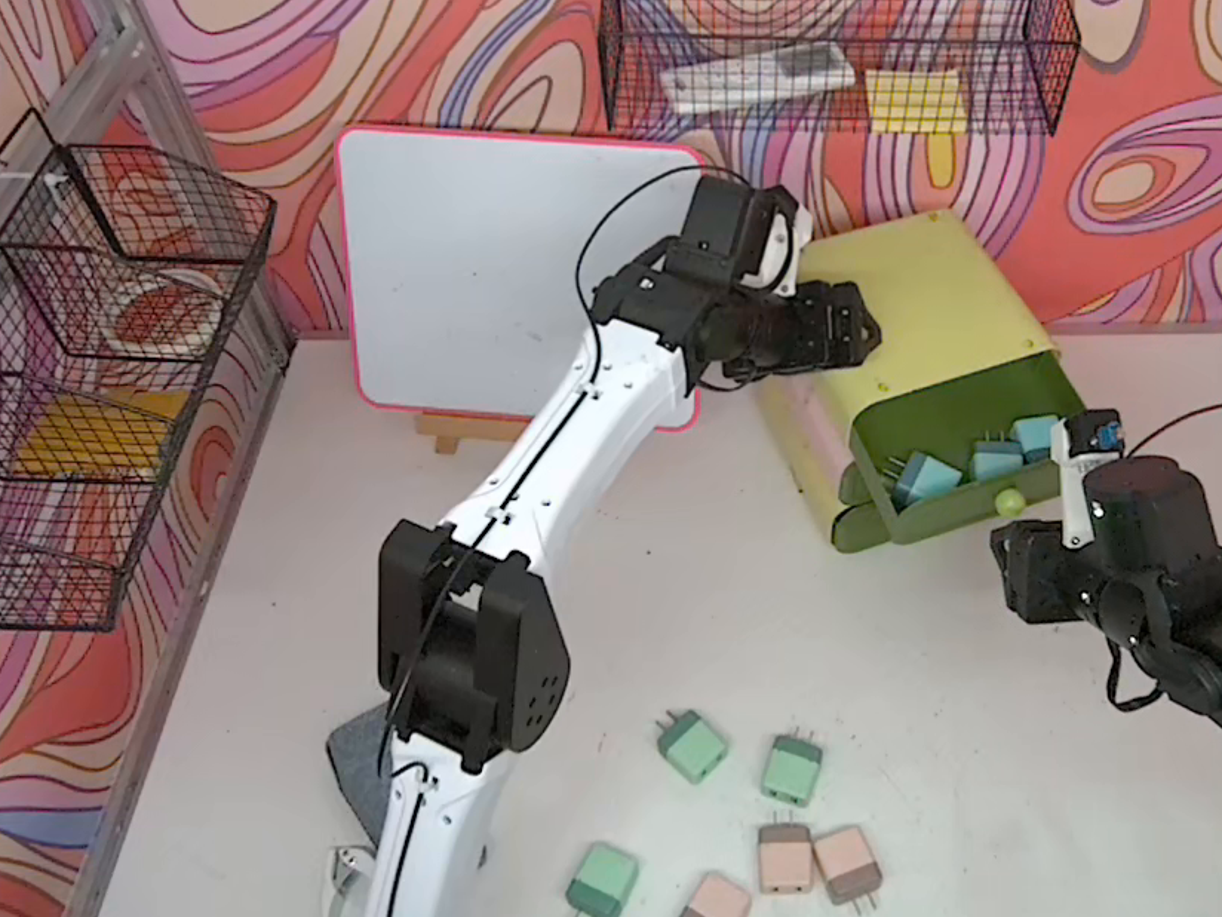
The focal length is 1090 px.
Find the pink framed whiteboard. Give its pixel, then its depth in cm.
(472, 266), 104.1 cm
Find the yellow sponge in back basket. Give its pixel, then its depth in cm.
(933, 98), 92.8 cm
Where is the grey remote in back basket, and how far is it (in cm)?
(758, 76), 90.5 cm
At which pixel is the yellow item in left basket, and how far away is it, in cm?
(70, 434), 72.7 cm
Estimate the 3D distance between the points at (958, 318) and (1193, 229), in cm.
38.4
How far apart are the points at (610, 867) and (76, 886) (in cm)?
45.4
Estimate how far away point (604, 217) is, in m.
0.80
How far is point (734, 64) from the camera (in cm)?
90.2
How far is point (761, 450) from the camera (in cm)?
112.9
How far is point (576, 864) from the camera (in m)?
0.85
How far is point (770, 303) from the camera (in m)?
0.81
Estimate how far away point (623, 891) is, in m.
0.83
